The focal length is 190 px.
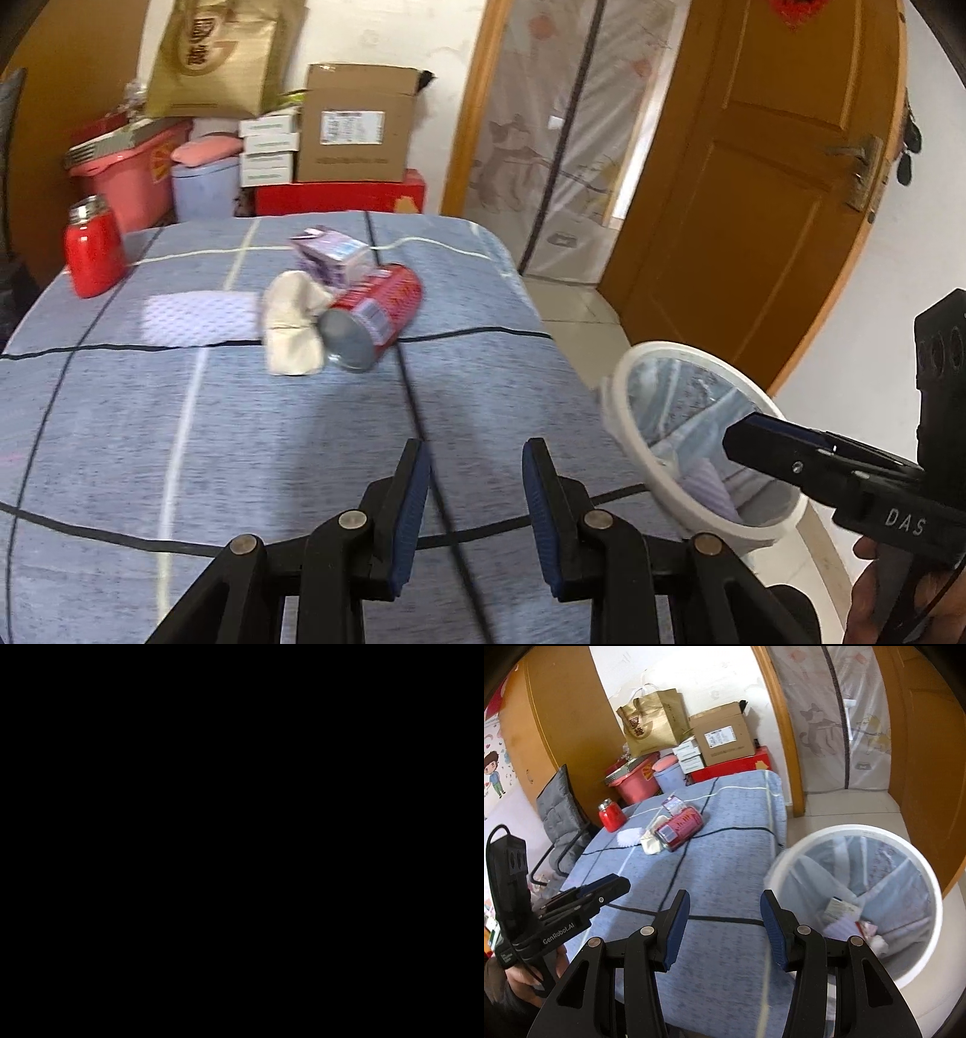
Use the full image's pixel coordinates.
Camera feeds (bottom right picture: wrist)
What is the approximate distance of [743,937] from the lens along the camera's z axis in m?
0.180

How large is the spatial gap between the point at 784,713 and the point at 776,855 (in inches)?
32.45

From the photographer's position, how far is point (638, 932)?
0.237 ft

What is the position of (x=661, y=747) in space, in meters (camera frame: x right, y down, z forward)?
(-0.307, -0.502, 0.788)

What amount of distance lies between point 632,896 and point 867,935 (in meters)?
0.397

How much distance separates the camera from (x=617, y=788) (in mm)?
898

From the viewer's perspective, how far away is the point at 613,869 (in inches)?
14.51

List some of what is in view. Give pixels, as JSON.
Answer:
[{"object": "white round lined bin", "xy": [904, 927]}]

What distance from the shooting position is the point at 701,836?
0.342 meters

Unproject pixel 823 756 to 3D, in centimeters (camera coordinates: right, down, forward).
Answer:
(68.9, -63.6, 102.3)

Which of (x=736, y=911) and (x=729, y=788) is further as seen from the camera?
(x=729, y=788)

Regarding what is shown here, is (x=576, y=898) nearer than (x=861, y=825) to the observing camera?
Yes

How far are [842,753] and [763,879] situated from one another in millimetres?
1261

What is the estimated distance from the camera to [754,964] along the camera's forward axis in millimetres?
159

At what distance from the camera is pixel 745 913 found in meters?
0.201

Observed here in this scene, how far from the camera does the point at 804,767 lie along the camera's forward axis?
3.707 ft

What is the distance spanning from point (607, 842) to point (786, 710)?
37.84 inches

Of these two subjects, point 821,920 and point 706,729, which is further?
point 706,729
